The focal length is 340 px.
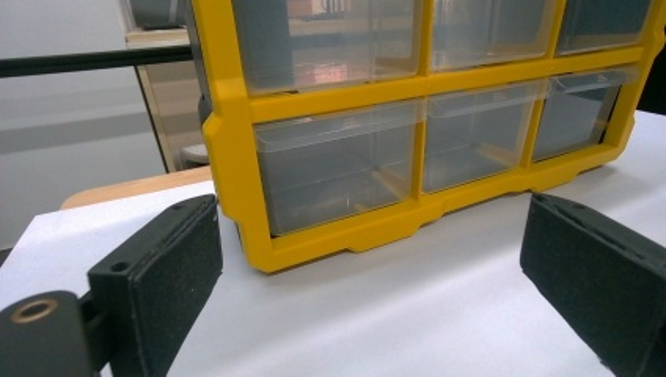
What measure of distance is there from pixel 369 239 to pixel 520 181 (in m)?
0.16

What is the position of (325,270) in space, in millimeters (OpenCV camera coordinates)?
(-6, 58, 242)

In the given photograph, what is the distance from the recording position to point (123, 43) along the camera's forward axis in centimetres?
107.0

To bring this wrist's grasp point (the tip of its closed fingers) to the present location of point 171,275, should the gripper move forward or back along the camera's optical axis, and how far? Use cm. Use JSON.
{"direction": "back", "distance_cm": 4.5}

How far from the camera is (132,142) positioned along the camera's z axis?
3.966 ft

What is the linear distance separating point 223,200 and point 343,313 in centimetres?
9.8

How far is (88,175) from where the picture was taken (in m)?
1.19

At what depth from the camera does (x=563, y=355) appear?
17.7 cm

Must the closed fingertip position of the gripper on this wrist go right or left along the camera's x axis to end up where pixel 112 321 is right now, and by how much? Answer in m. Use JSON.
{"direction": "left", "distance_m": 0.049}

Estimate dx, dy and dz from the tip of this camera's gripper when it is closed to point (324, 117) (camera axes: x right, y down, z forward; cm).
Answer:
(-1.5, -5.1, 9.2)

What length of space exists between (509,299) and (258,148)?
0.18m

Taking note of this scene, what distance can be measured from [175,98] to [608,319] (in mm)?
1347

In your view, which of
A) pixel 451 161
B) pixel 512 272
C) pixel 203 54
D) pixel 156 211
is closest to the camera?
pixel 203 54

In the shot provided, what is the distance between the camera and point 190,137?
50.81 inches

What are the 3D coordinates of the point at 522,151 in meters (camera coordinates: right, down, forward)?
(0.170, -0.034, 0.307)

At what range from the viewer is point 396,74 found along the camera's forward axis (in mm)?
221

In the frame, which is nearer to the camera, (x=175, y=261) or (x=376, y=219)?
(x=175, y=261)

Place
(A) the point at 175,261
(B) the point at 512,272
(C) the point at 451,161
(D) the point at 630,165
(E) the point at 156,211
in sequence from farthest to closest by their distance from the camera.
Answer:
(D) the point at 630,165, (E) the point at 156,211, (C) the point at 451,161, (B) the point at 512,272, (A) the point at 175,261

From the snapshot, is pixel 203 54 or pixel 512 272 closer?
pixel 203 54

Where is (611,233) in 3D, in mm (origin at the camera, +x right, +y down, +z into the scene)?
(56, 9, 69)

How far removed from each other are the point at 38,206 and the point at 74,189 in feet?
0.41

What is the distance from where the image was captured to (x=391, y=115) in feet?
0.72

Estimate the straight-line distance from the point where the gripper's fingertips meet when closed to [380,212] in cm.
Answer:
14.8

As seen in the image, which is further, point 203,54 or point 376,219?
point 376,219

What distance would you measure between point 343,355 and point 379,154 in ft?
0.44

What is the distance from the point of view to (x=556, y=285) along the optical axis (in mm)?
80

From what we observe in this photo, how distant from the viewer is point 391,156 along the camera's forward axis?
24.9cm
